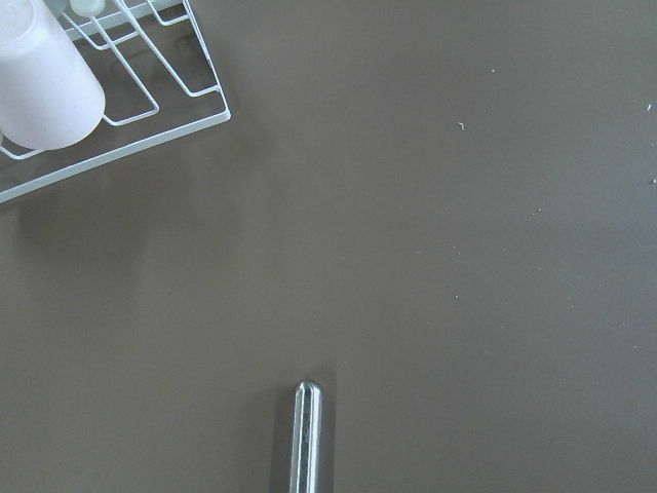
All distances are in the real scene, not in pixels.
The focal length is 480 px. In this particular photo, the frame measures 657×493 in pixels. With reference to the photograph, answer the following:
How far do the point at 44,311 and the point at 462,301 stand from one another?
1.158 ft

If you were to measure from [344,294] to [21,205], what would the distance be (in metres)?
0.295

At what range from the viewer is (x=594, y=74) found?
0.446 meters

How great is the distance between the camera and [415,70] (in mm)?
446

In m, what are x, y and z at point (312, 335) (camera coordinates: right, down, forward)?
(-0.014, 0.072, 0.399)

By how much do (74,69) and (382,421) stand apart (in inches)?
13.38

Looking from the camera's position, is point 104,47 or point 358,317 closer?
point 358,317

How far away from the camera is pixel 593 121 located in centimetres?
43.7

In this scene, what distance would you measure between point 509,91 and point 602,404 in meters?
0.283

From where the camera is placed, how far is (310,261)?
41.1 centimetres

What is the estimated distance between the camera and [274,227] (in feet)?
1.367

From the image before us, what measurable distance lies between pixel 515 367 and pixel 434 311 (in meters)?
0.080

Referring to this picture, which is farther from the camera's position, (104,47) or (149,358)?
(104,47)

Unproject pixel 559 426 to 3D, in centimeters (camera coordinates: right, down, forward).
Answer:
(18.7, 14.4, 38.6)

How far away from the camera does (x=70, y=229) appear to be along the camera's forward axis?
0.415 m

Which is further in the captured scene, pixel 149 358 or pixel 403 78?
pixel 403 78

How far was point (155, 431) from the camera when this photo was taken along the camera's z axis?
0.384 meters

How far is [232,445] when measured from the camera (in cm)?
38.2

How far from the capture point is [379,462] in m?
0.380

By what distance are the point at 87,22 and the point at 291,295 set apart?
317 mm

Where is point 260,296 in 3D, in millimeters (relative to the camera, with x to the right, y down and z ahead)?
(-58, 40, 405)
